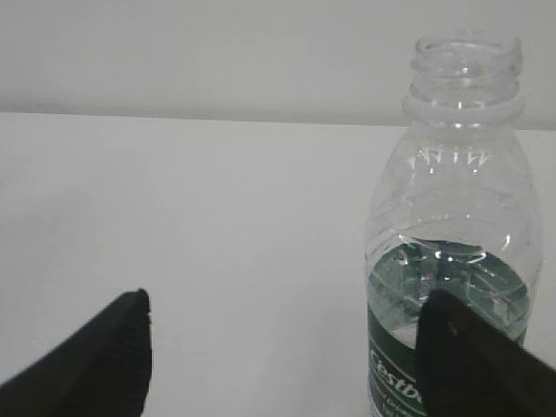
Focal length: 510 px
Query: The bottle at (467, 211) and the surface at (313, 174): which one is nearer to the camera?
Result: bottle at (467, 211)
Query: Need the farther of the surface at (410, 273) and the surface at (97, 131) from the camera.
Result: surface at (97, 131)
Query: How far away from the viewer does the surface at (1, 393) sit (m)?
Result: 0.078
